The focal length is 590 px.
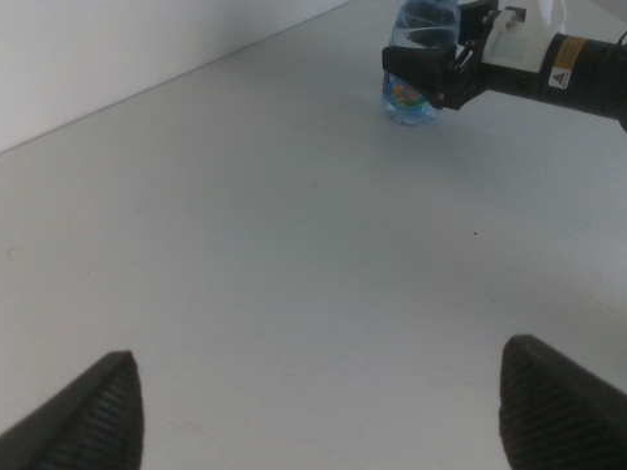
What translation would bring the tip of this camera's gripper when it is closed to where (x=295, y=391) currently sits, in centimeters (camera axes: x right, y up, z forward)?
(-1.7, -9.0, 33.2)

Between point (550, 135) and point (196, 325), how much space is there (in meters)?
0.41

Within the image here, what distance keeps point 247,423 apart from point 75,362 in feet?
0.48

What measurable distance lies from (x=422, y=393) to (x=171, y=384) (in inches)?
7.56

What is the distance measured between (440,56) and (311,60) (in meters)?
0.20

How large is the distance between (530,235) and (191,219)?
0.31 m

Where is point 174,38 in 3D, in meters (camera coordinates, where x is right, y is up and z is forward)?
(-0.147, 0.208, 0.628)

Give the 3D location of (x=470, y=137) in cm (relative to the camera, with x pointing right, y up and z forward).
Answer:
(16.3, 10.1, 61.4)

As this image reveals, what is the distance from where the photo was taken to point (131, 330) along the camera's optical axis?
482 millimetres

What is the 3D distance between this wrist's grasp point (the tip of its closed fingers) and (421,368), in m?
0.36

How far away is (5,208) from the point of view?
1.831ft

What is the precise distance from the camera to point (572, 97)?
0.48 meters

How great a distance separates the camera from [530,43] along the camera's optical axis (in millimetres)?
490

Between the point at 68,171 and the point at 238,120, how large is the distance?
0.582 ft

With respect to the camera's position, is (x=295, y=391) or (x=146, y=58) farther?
(x=146, y=58)

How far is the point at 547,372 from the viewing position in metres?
0.10

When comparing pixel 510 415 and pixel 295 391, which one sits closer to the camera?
pixel 510 415

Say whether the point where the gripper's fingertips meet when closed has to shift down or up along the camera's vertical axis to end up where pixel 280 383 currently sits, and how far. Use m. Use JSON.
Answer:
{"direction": "down", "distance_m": 0.085}

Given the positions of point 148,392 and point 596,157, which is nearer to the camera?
point 148,392

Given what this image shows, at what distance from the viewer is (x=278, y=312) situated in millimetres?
492

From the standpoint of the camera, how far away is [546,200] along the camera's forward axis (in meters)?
0.56

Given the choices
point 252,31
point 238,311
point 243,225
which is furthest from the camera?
point 252,31

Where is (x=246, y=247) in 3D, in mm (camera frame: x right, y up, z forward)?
(-61, -11, 531)

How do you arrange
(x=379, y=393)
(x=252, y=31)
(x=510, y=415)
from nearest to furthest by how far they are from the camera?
(x=510, y=415) < (x=379, y=393) < (x=252, y=31)

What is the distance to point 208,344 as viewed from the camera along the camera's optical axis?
474mm

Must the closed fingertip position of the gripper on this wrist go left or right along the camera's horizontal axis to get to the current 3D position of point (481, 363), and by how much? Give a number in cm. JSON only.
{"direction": "right", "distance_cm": 12.8}

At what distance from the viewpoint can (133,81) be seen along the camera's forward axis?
634mm
